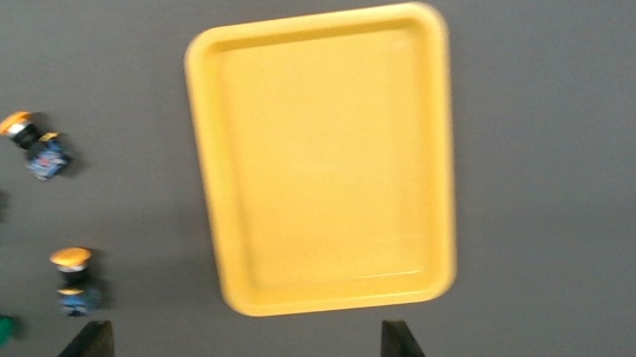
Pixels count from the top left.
Is the yellow tray's width under 20 inches?
yes
